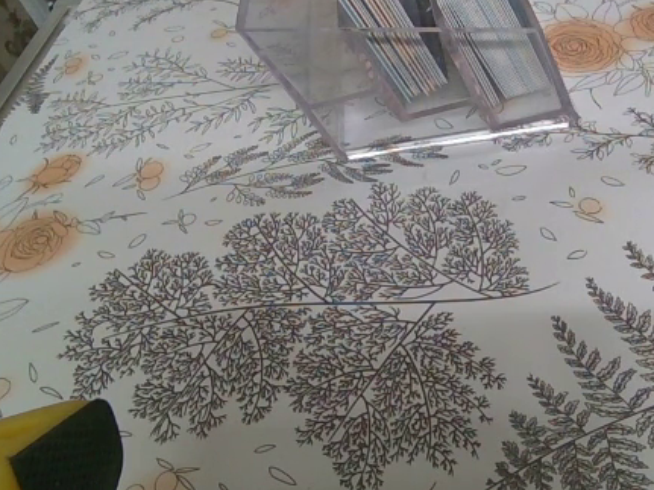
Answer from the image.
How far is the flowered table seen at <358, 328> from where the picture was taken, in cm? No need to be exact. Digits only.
19
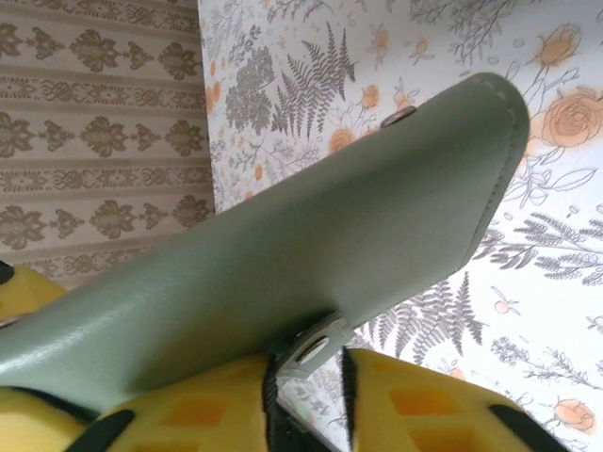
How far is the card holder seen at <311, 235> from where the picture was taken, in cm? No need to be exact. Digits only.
6
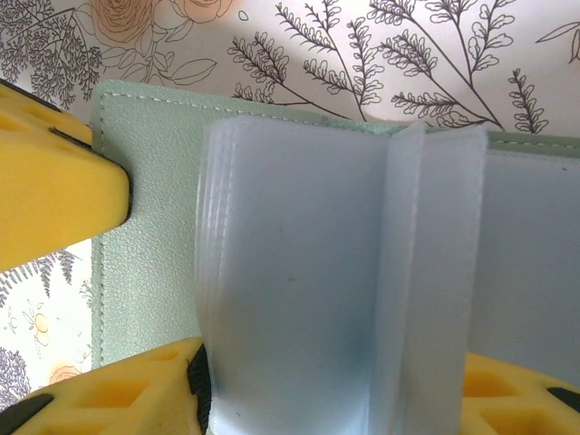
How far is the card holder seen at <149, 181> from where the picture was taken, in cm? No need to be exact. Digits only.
9
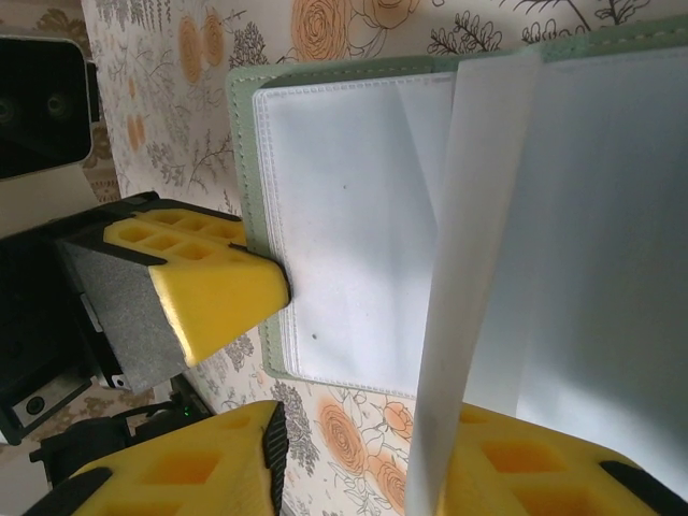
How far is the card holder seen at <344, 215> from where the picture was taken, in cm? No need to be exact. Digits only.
12
